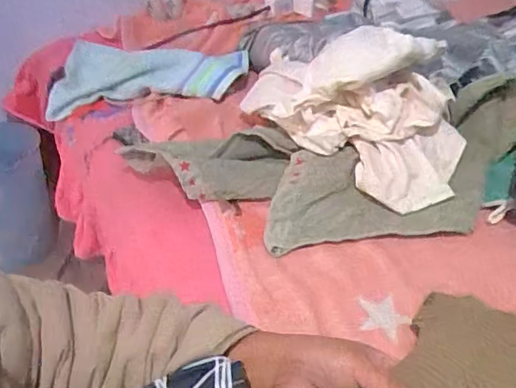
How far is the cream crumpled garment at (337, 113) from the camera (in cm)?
74.6
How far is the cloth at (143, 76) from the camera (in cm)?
96.8
